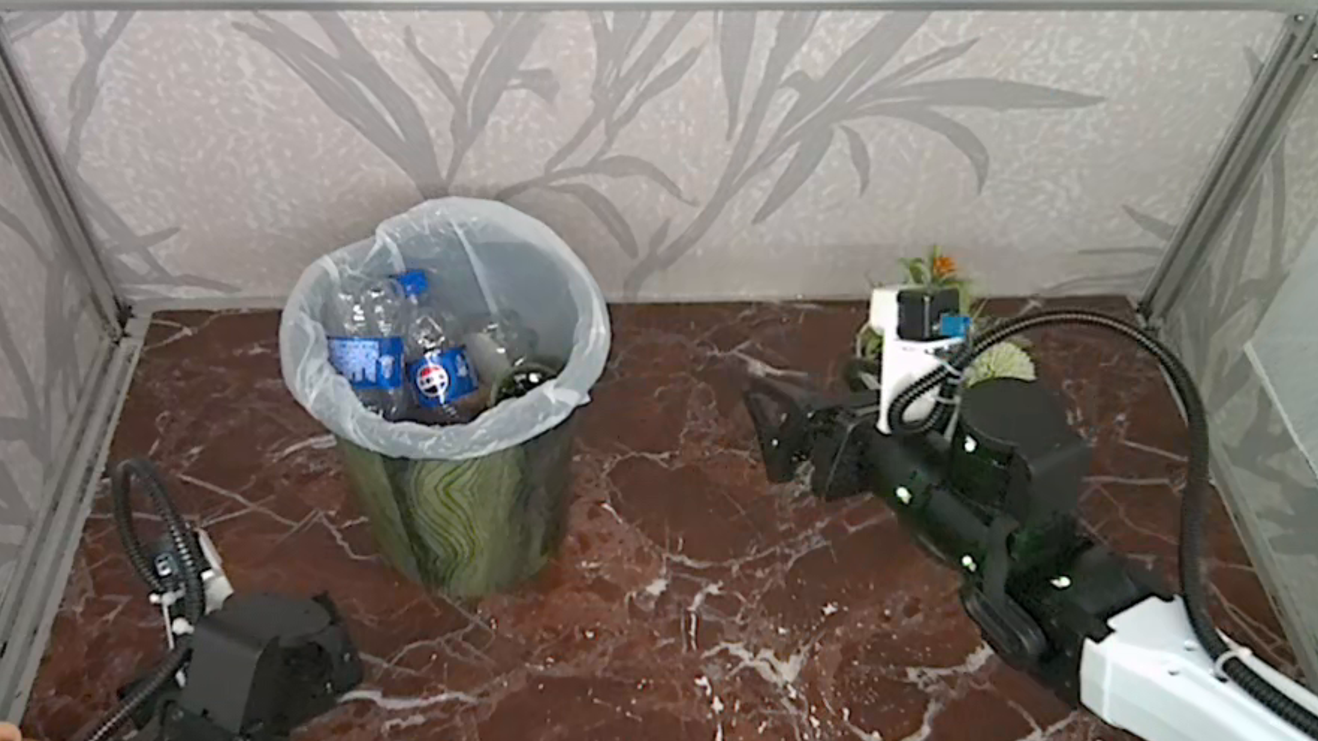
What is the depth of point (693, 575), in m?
1.015
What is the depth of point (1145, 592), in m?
0.590
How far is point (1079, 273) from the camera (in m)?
1.243
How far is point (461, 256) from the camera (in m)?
0.942
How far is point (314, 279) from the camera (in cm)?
89.6
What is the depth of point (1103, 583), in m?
0.617
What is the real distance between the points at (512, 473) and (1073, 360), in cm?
68.0
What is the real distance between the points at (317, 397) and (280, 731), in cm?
28.8
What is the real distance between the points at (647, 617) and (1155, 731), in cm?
49.4
